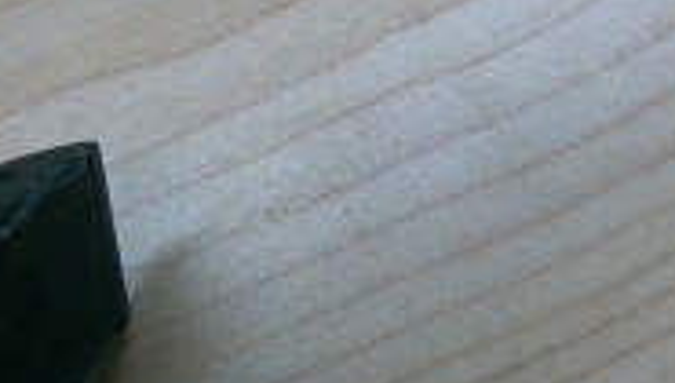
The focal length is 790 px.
**How far from the camera would you say pixel (x=395, y=16) is? Answer in cm.**
11.6 cm

**Can you tell how far pixel (x=290, y=114) is from the camera? Answer in cm.**
11.1 cm

**What distance is pixel (x=235, y=1) from the camera at? Answer in cm.**
12.0 cm

